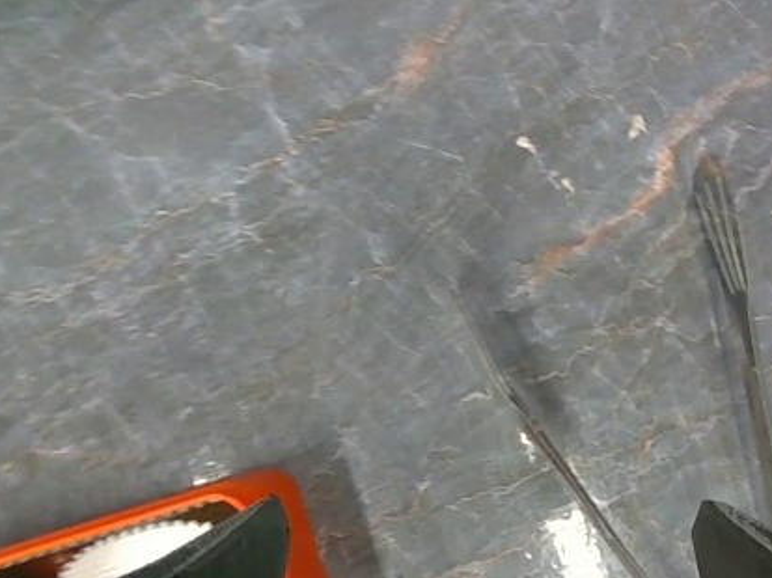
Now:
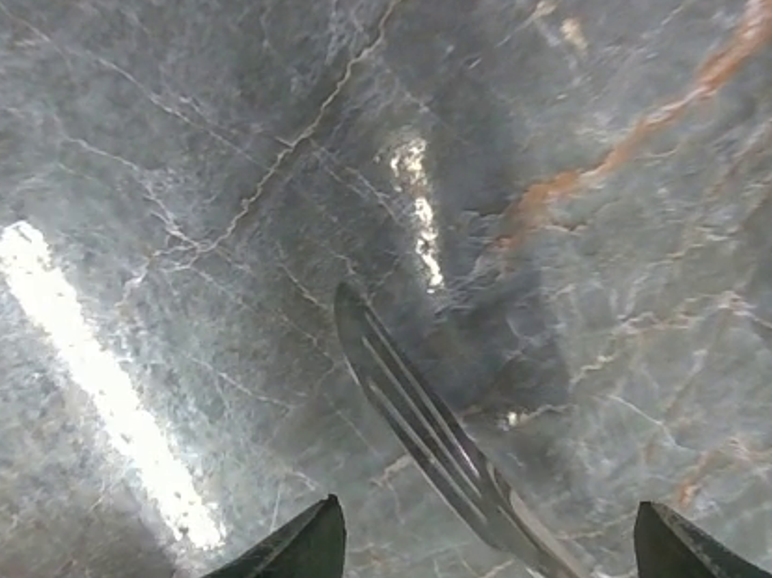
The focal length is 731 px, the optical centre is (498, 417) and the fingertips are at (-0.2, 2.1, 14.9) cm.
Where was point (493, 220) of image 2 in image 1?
[527, 267]
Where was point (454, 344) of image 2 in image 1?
[504, 329]
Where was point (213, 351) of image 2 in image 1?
[383, 320]
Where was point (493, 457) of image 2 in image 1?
[524, 402]
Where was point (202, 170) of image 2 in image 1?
[393, 234]
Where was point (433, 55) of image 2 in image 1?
[502, 191]
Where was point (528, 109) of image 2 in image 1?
[546, 216]
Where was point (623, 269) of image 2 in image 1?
[598, 298]
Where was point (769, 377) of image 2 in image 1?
[693, 372]
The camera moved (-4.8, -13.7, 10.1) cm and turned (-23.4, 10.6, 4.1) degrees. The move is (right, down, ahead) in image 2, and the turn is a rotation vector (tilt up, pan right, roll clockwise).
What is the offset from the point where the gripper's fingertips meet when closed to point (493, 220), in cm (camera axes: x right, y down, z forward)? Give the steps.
In image 1: (527, 267)
Lens distortion: small
Corrected for the turn = (527, 267) rotated by (23.4, -10.6, -4.1) degrees = (356, -97)
Shift in y = -97 - 220 = -317 px
Pixels from centre = -97 - 417 = -514 px
Depth = (focal length × move down - pixels from centre × move ahead) / shift = (731 × (-13.7) - (-514) × 10.1) / (-317) = (-10014.7 - (-5191.4)) / (-317) = -4823.3 / (-317) = 15.2 cm
Right of the camera = (x - centre x) × depth / focal length = (493 - 498) × 15.2 / 731 = -0.1 cm
Down from the camera = (y - centre y) × depth / focal length = (220 - 417) × 15.2 / 731 = -4.1 cm
From the fingertips = (right, down, depth) - fingertips = (-0.1, -4.1, 15.2) - (-0.2, 2.1, 14.9) = (0.1, -6.2, 0.3) cm
Would the fingertips close on that exact spot? no
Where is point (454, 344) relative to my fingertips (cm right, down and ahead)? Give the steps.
In image 1: (504, 329)
Lens distortion: small
Corrected for the turn = (504, 329) rotated by (23.4, -10.6, -4.1) degrees = (336, -10)
Shift in y = -10 - 344 = -354 px
Pixels from centre = -10 - 417 = -427 px
Depth = (focal length × move down - pixels from centre × move ahead) / shift = (731 × (-13.7) - (-427) × 10.1) / (-354) = (-10014.7 - (-4312.7)) / (-354) = -5702 / (-354) = 16.1 cm
Right of the camera = (x - centre x) × depth / focal length = (454 - 498) × 16.1 / 731 = -1.0 cm
Down from the camera = (y - centre y) × depth / focal length = (344 - 417) × 16.1 / 731 = -1.6 cm
From the fingertips = (right, down, depth) - fingertips = (-1.0, -1.6, 16.1) - (-0.2, 2.1, 14.9) = (-0.8, -3.7, 1.2) cm
Would the fingertips close on that exact spot? no
